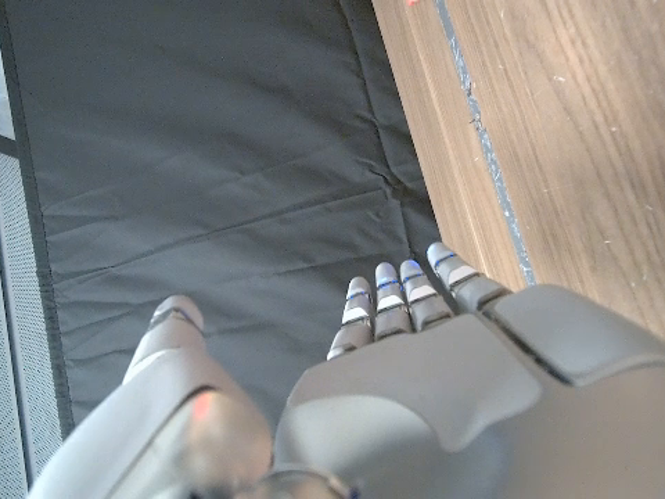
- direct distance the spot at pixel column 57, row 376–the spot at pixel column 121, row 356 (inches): 6
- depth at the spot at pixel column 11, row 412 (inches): 45
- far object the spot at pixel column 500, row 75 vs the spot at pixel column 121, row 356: spot at pixel column 121, row 356
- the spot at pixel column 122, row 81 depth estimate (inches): 26
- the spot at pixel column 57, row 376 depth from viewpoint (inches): 25
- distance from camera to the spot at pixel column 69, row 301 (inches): 25
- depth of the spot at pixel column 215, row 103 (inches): 25
